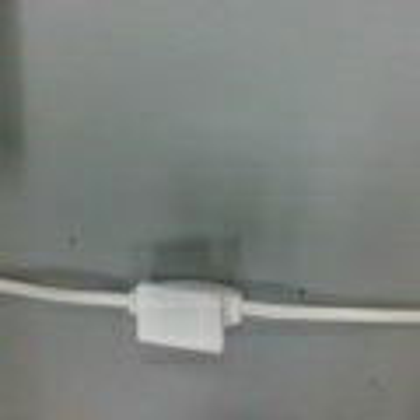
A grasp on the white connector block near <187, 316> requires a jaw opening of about 3.3 centimeters.
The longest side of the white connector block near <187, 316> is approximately 5.0 centimeters.
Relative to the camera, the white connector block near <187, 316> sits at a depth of 25.8 centimeters.
